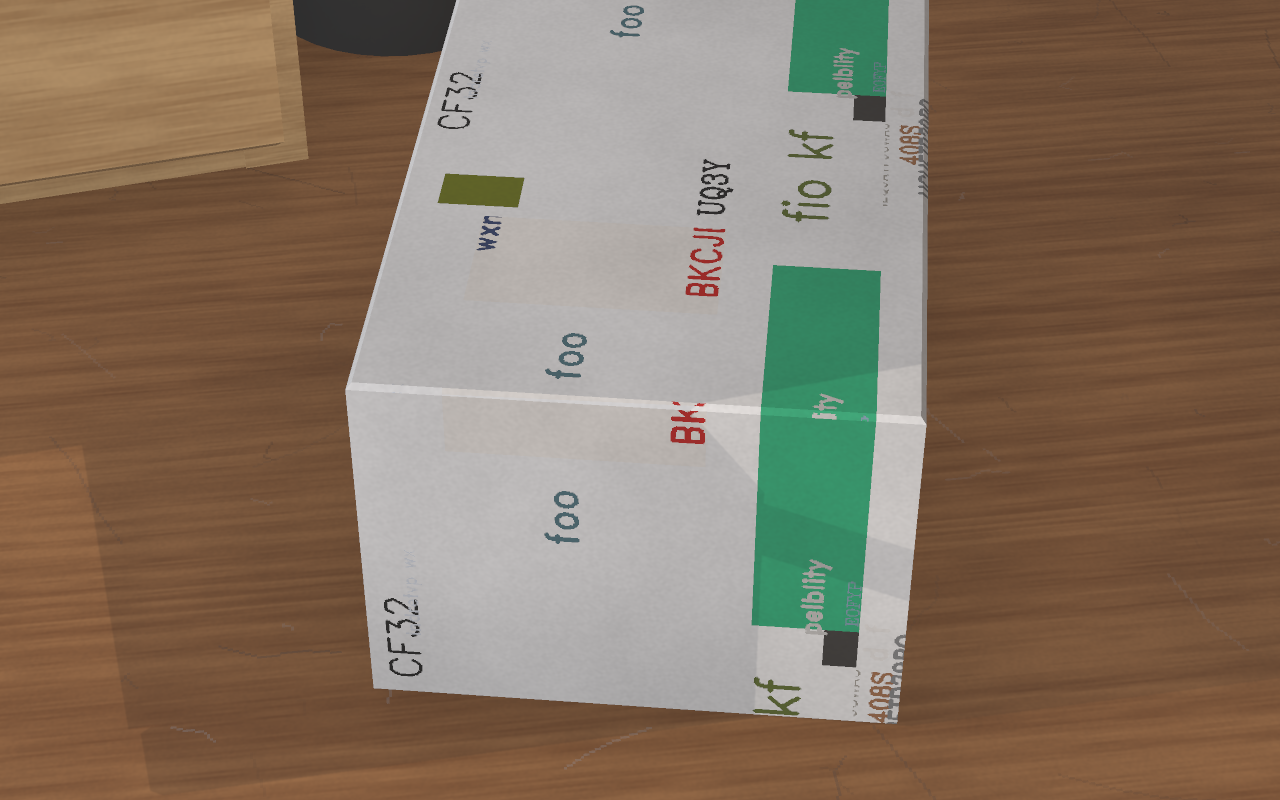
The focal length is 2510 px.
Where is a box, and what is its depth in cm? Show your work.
Position in the image: (653, 359)
Edges: (354, 358), (926, 362)
Apparent span = √((926 - 354)² + (362 - 358)²) = 572 px
Actual span ≈ 8.2 cm
Depth = focal length × actual span / apparent span = 2510 × 8.2 / 572 = 36.0 cm
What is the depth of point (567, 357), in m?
0.359
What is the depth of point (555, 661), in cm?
38.6
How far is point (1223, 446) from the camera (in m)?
0.440
